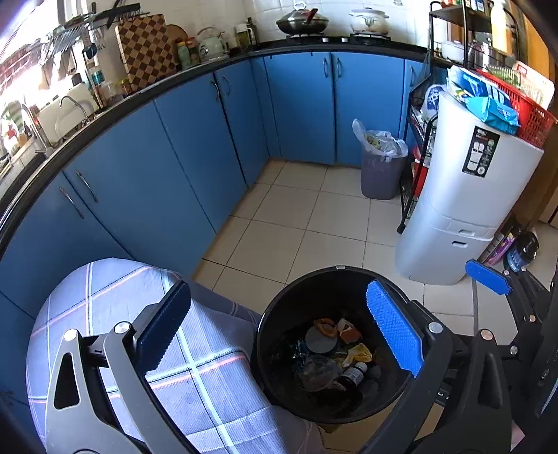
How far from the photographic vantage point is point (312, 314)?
40.3cm

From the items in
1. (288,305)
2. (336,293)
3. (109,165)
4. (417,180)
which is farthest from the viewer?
(417,180)

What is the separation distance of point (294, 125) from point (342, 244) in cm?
75.6

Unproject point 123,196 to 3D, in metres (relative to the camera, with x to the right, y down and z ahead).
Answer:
(-0.469, -0.087, 0.530)

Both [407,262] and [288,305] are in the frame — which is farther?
[407,262]

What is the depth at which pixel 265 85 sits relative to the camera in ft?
3.449

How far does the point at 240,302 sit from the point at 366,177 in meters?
0.877

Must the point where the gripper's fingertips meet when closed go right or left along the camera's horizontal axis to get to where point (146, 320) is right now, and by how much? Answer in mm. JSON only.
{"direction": "left", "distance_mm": 53}

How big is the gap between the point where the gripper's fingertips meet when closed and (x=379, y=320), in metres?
0.066

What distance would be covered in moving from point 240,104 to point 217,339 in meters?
1.095

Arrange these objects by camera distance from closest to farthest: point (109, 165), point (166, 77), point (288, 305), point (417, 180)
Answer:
point (288, 305), point (109, 165), point (417, 180), point (166, 77)

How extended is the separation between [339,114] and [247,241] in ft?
2.765

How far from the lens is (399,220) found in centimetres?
98.7

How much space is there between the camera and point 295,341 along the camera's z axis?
1.336 feet

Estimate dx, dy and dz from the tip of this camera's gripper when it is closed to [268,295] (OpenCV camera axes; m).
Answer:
(-0.041, 0.253, 0.714)

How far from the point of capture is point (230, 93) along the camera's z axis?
881 mm

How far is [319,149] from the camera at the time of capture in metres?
1.270

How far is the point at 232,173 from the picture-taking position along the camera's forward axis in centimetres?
107.6

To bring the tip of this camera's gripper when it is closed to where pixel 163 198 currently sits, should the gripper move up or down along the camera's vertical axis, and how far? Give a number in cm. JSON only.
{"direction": "up", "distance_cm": 13.0}

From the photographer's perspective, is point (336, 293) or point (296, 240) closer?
point (336, 293)

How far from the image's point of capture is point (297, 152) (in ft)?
4.412

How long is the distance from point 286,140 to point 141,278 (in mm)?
1244

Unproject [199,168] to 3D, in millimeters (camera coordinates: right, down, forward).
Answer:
(-329, -235, 842)

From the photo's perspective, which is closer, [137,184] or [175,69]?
[137,184]

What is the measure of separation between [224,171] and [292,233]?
0.446 m

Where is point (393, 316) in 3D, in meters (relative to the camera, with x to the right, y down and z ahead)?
(0.049, 0.040, 0.077)

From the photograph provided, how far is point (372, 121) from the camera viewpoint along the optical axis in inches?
39.42
